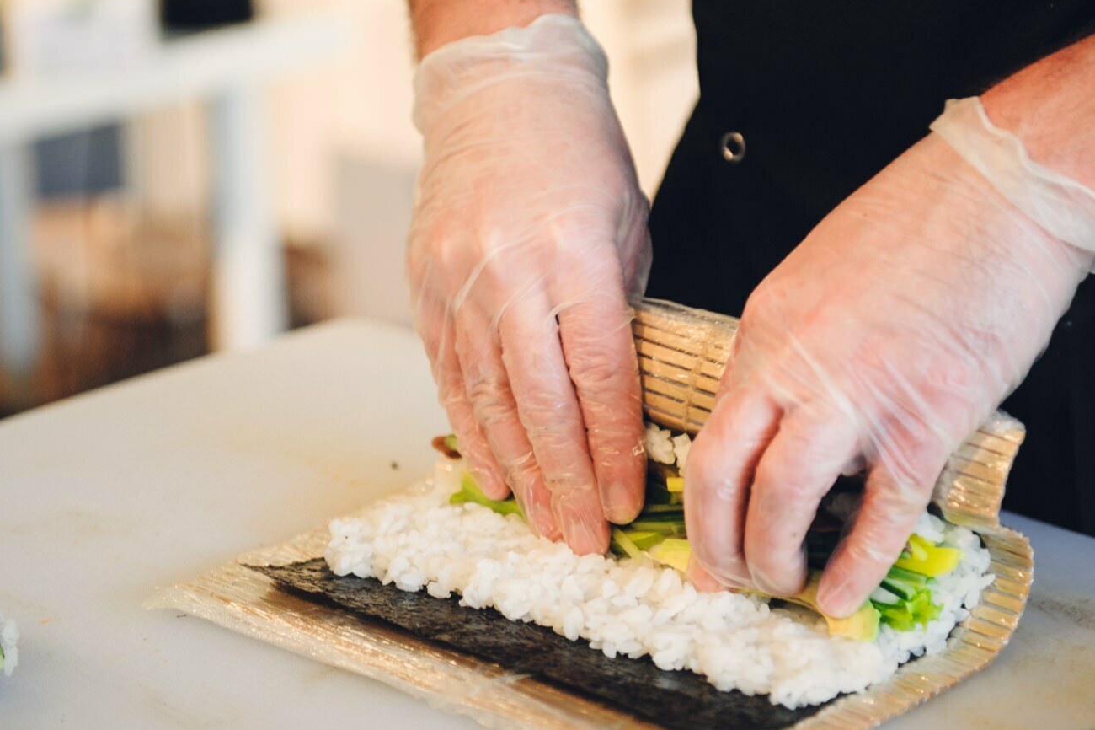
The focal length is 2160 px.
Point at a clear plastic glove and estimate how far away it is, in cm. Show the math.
Pixel: (535, 273)
Edge pixels: (506, 30), (579, 550)
Apparent span = √((579 − 506)² + (550 − 30)²) = 525 px
True span ≈ 18.1 cm
Distance = focal length × true span ÷ apparent span = 2160 × 18.1 ÷ 525 = 74.5 cm
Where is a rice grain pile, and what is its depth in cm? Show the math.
Pixel: (640, 598)
Edge pixels: (330, 540), (941, 646)
Apparent span = √((941 − 330)² + (646 − 540)²) = 620 px
True span ≈ 19.9 cm
Distance = focal length × true span ÷ apparent span = 2160 × 19.9 ÷ 620 = 69.3 cm
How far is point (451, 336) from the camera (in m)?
0.770
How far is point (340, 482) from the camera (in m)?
0.818
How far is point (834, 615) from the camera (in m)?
0.667
